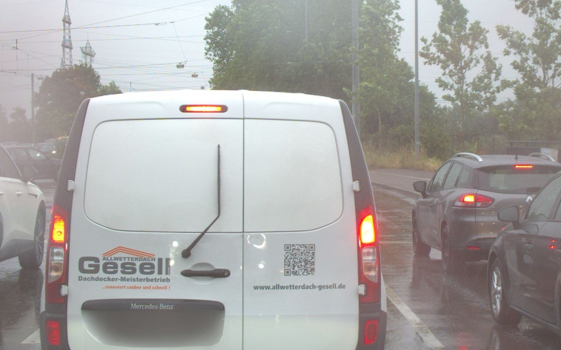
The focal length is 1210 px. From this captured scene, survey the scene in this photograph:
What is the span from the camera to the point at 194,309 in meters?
5.75

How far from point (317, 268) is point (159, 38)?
1.33 meters

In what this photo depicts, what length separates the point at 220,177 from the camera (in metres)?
5.80

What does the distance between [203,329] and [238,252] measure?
1.32 feet

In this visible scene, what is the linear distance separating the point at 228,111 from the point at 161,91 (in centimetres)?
34

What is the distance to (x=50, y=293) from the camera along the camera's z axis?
19.1 feet

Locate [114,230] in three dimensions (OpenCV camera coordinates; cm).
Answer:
(-80, 27, 579)

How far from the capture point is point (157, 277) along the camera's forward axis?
5.75m

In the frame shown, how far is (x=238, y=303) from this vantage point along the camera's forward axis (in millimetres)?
5772

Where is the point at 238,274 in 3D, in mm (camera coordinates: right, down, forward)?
(-199, 474, 5764)

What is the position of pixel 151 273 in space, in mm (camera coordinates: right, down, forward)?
(-618, 471, 5781)

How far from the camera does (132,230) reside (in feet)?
19.0

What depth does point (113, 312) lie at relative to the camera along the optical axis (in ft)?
18.9

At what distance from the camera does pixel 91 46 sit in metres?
5.76

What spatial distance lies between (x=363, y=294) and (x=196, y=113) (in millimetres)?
1184

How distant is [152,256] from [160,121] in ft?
2.12

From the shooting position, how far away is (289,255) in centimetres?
578

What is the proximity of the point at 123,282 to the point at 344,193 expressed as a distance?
1.14m
